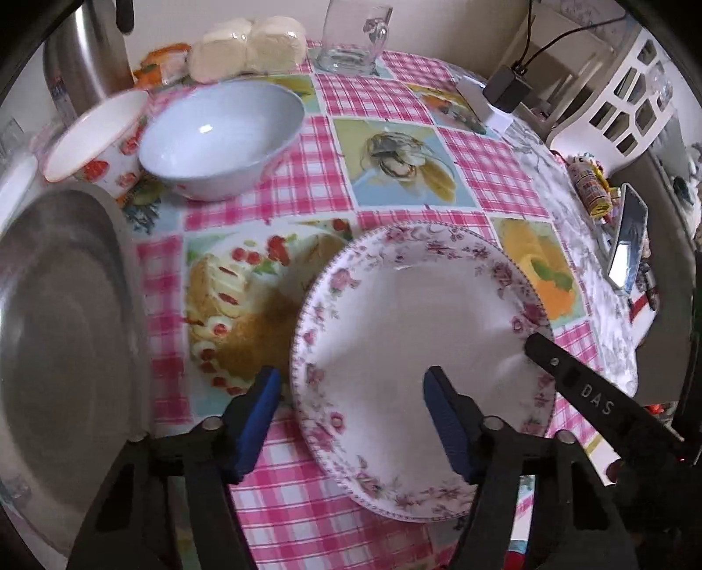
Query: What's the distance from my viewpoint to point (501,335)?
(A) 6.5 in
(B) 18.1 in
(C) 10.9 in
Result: (A)
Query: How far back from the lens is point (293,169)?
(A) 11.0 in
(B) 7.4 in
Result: (B)
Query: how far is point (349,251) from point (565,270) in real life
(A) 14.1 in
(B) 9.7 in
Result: (B)
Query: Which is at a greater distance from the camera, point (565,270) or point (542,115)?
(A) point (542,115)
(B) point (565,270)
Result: (A)
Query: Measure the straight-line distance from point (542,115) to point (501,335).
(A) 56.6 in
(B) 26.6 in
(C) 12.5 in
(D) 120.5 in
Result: (B)
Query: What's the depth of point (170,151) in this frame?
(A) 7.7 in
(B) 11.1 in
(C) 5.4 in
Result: (C)
